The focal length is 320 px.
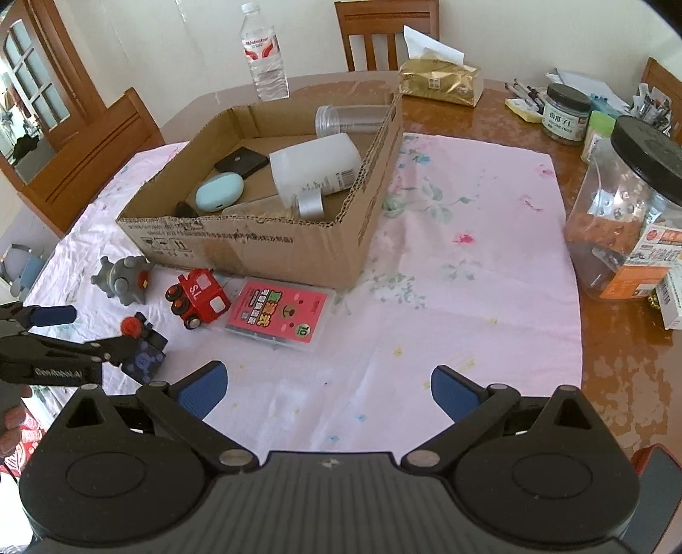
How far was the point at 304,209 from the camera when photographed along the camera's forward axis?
24.8 cm

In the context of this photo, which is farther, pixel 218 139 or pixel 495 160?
pixel 218 139

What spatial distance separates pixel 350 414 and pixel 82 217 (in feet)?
1.968

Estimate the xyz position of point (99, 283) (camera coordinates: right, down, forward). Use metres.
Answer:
(-0.267, -0.011, 0.291)

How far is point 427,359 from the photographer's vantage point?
0.713 feet

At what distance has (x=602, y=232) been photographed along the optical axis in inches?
7.85

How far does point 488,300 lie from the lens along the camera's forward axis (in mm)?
232

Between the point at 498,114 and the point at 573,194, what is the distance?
20.5cm

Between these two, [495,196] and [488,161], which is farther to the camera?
[488,161]

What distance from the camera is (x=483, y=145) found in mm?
346

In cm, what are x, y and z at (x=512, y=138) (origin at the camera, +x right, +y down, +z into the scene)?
(25.3, -21.6, 35.3)

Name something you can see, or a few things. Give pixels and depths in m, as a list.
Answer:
- brown cardboard box (273, 247): 0.233 m

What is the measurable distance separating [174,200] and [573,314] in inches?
17.29

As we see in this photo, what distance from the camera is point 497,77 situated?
0.921 meters

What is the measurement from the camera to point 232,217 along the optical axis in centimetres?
21.8

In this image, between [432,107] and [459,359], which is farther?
[432,107]

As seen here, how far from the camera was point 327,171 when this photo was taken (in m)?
0.275

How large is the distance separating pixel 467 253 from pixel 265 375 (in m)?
0.199
